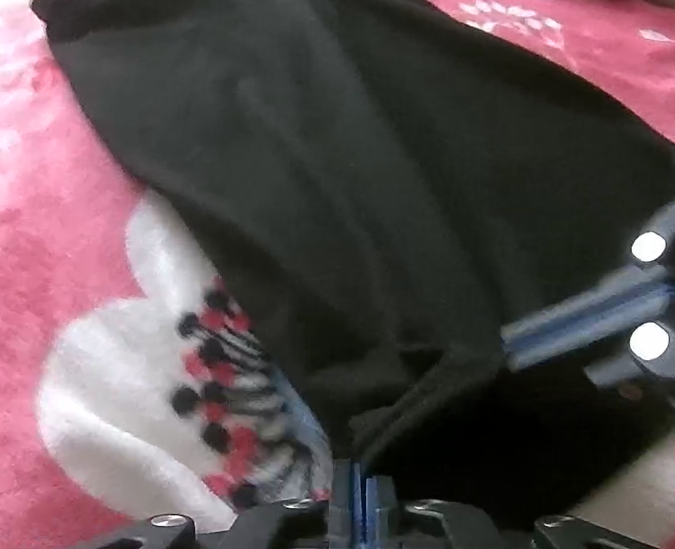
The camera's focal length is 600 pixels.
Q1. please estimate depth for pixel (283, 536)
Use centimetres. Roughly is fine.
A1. 10 cm

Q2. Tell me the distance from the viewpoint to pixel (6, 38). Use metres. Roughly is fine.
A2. 0.46 m

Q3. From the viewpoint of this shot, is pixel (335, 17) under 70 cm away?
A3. yes

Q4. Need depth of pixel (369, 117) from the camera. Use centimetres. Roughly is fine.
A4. 28 cm

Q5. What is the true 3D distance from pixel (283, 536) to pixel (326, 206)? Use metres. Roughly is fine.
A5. 0.16 m

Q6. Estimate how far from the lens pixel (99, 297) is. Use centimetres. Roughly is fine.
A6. 23 cm

